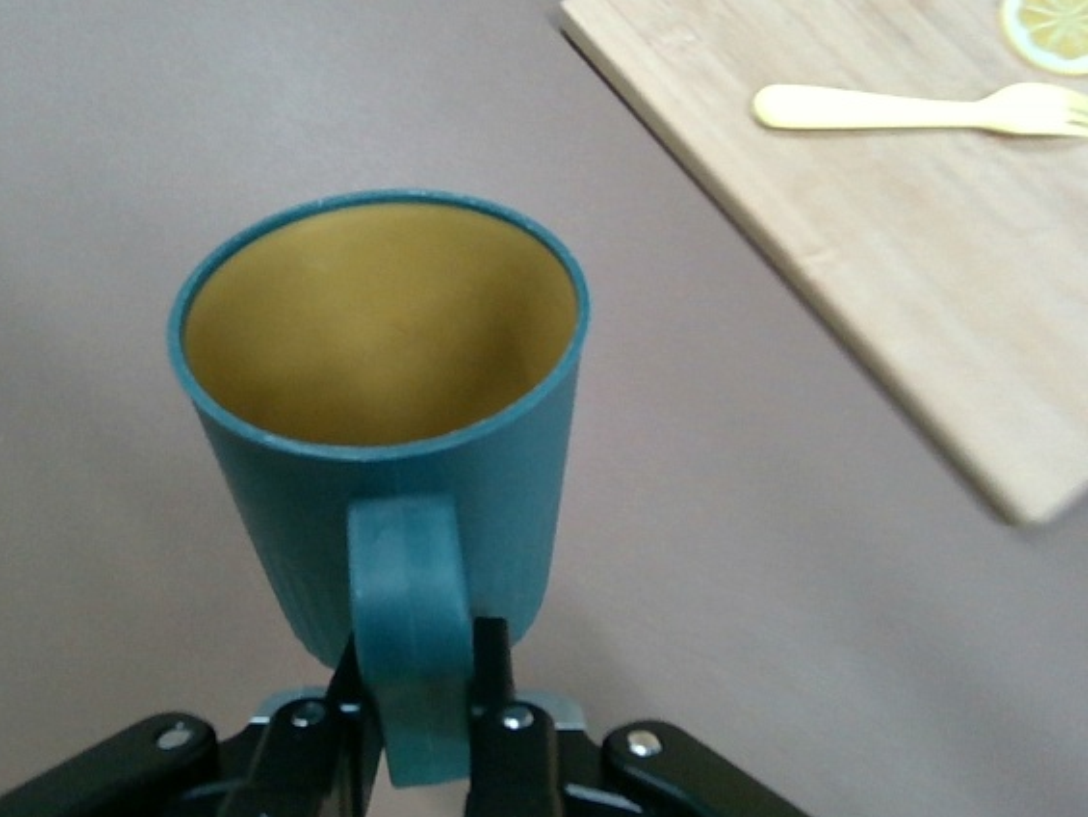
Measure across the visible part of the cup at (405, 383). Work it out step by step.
Actual size ≈ 11.4 cm
Edge pixels: (323, 199), (519, 637)
Size in the image = √((519 − 323)² + (637 − 199)²) = 480 px
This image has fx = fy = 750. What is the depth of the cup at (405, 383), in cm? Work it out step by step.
Distance from the camera = focal length × actual size / size in the image = 750 × 11.4 / 480 = 17.8 cm
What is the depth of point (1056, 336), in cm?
32.8
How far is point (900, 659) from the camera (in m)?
0.315
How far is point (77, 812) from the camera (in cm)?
9.4
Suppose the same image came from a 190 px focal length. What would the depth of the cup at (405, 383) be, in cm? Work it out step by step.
Distance from the camera = focal length × actual size / size in the image = 190 × 11.4 / 480 = 4.5 cm
